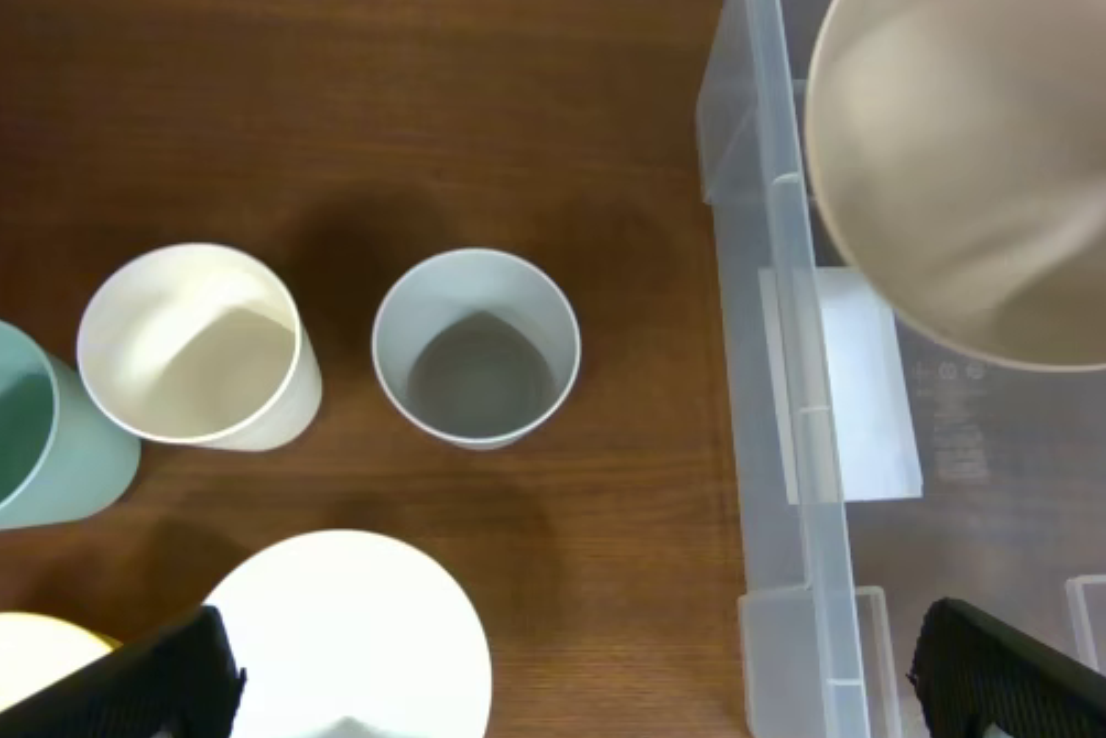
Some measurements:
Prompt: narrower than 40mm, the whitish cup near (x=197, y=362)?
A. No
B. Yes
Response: A

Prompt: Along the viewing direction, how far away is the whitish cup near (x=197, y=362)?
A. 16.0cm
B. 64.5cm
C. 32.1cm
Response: C

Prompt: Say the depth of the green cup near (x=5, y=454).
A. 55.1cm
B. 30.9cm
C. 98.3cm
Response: B

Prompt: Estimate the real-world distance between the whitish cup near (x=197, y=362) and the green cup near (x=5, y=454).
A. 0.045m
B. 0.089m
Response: B

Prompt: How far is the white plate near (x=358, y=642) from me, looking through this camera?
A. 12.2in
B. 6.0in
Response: A

